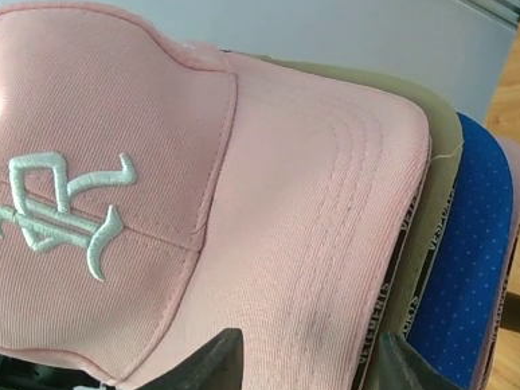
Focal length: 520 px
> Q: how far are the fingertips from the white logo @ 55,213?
Around 4.0 inches, I'd say.
